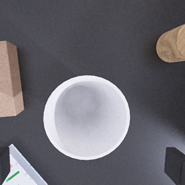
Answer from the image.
[INFO] the spot at pixel (47, 80) camera range: 24 cm
[INFO] the cup seen at (86, 117) depth from viewpoint: 25 cm
[INFO] the spot at pixel (160, 136) observed depth: 28 cm
